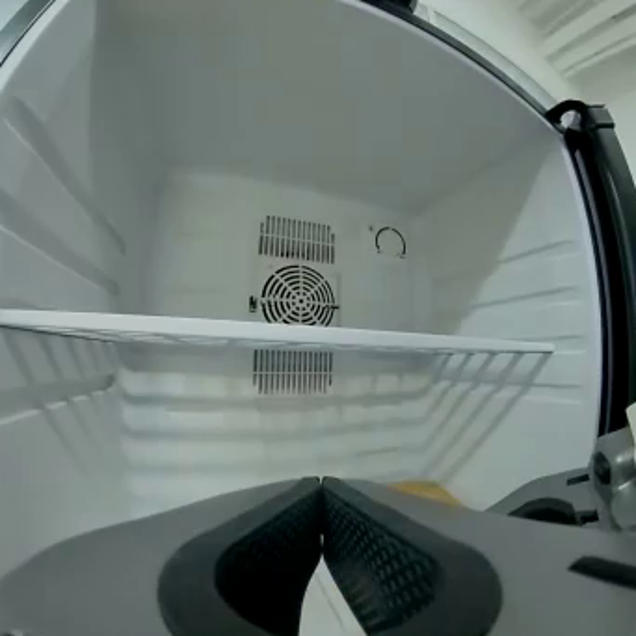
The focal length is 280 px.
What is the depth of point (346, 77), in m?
0.17
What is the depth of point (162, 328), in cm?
11.2
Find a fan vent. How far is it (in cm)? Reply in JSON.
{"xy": [298, 296], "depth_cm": 31.2}
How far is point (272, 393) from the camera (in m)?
0.30
